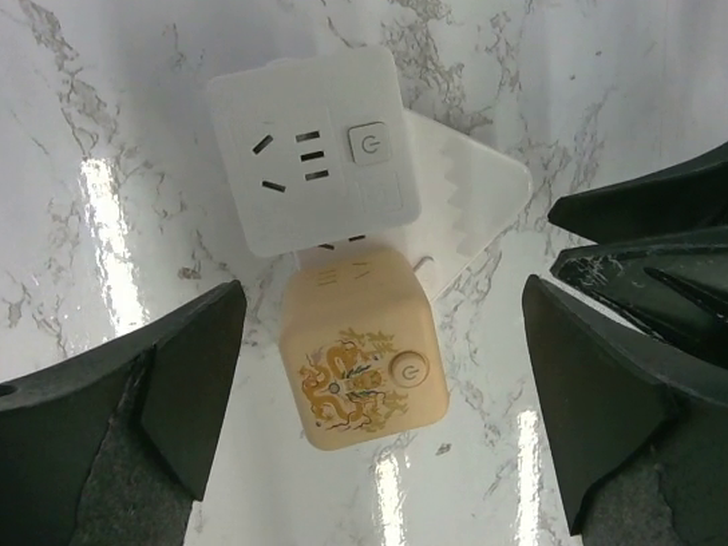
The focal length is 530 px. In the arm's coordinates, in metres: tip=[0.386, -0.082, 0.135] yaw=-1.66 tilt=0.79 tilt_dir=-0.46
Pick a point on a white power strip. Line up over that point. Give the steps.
White power strip: at (313, 138)
Going straight down, the gripper lands at: (300, 229)
Error right in the image ≈ -0.012 m, ignoring height (the point only appears right of the landing spot because of the viewpoint)
Error up in the image ≈ 0.044 m
Image right, in the arm's axes = (cos(yaw), sin(yaw)) = (cos(-1.66), sin(-1.66)) = (-0.089, -0.996)
Image up, in the arm's axes = (-sin(yaw), cos(yaw)) = (0.996, -0.089)
Move = error right × image right + error up × image up = -0.012 × (-0.089, -0.996) + 0.044 × (0.996, -0.089) = (0.045, 0.008) m
New position = tip + move = (0.386, -0.082) + (0.045, 0.008) = (0.431, -0.074) m
Distance to move = √(0.045² + 0.008²) = 0.046 m
Already lined up (within 0.02 m)? 0.046 ≥ 0.02, so no
